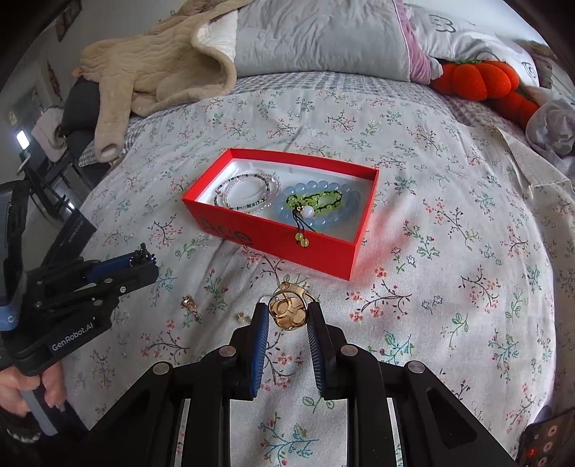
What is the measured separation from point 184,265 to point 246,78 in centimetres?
69.2

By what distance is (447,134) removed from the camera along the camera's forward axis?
28.6 cm

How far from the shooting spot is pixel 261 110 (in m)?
0.387

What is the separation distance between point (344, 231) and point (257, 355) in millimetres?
122

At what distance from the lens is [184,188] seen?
1.008 feet

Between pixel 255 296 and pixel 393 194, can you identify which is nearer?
pixel 255 296

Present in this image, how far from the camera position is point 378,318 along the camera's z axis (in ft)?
0.557

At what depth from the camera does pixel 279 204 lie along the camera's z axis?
0.198m

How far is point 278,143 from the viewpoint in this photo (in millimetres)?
344

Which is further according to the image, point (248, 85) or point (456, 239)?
point (248, 85)

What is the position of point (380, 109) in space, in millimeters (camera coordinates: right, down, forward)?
(172, -269, 326)

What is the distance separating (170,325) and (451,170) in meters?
0.432

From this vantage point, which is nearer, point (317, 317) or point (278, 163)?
point (317, 317)

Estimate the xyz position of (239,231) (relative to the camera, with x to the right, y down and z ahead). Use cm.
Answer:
(-4.7, -2.0, 20.8)

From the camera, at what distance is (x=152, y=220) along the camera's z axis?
0.269 meters

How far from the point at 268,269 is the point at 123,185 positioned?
15.23 inches

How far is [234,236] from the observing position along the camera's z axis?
0.221 m
